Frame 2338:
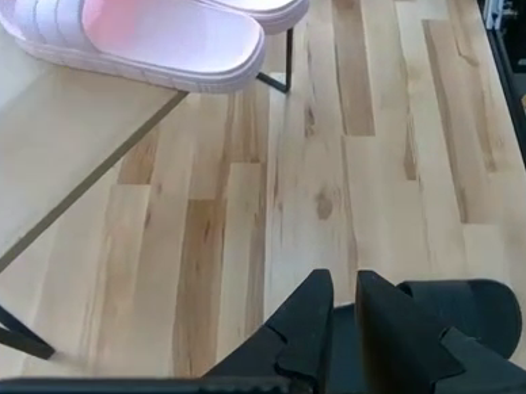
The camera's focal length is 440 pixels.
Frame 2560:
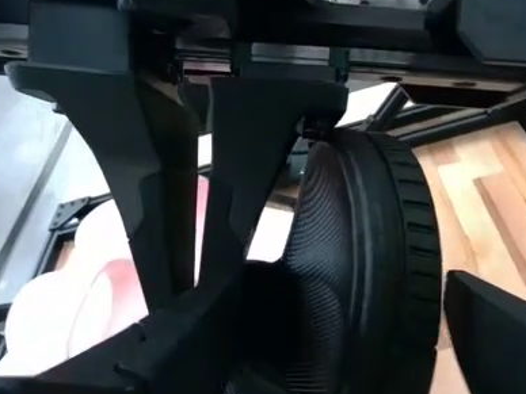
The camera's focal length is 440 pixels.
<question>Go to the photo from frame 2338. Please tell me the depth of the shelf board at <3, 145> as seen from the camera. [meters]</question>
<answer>Around 0.341m.</answer>
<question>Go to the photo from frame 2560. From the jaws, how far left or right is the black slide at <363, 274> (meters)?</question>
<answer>0.002m to the right.</answer>
